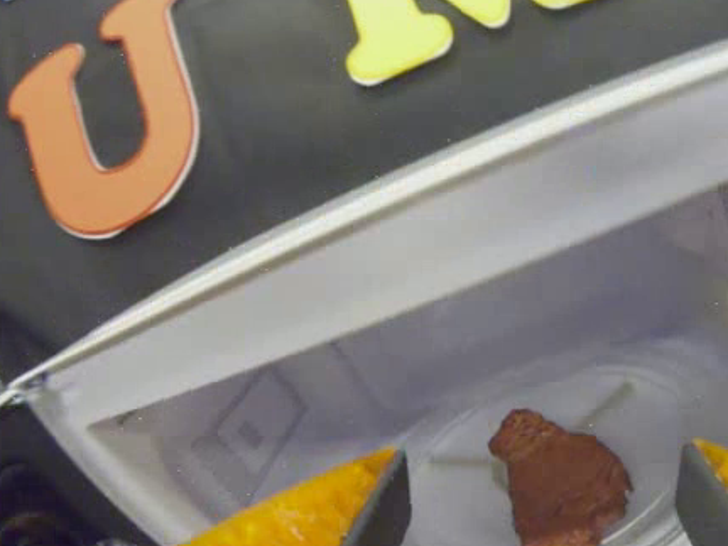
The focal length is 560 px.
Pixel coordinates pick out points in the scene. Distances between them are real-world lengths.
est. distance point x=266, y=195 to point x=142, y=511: 41.3 cm.
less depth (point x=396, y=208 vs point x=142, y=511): Point x=396, y=208.
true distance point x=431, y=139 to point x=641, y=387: 34.0 cm.
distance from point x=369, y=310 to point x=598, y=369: 27.4 cm.
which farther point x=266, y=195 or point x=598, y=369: Point x=266, y=195.
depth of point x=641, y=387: 31.8 cm.
